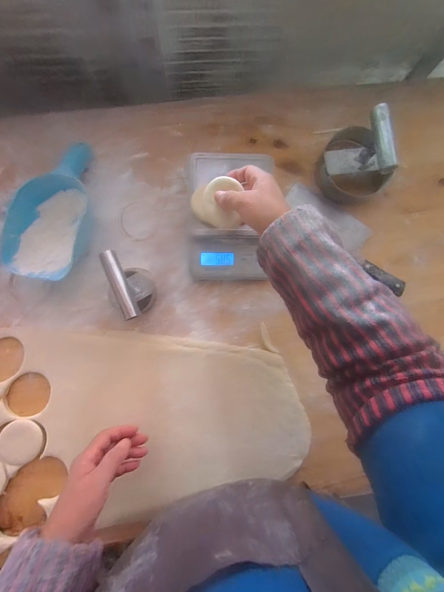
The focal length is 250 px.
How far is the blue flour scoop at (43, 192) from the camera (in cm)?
43.6
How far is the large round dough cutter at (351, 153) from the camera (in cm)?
45.4
